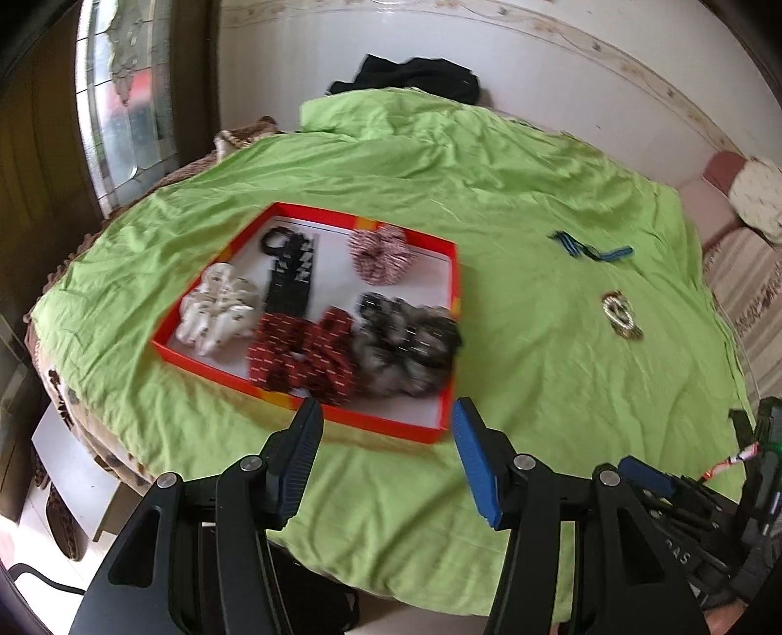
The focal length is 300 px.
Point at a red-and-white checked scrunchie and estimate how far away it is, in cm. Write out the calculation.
Location: (381, 257)
Edges: (353, 262), (411, 249)
Apparent size = √((411 − 353)² + (262 − 249)²) = 59 px
Real size ≈ 6.6 cm
Distance from the camera = focal length × real size / apparent size = 300 × 6.6 / 59 = 33.6 cm
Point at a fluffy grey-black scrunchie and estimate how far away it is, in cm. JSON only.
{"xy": [411, 342], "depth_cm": 22.7}
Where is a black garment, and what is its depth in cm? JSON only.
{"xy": [411, 78], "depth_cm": 58.9}
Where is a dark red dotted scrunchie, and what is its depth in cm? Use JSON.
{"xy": [303, 357], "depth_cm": 21.7}
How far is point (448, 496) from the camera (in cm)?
19.4
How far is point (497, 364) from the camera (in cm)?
29.2
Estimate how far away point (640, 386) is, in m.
0.297
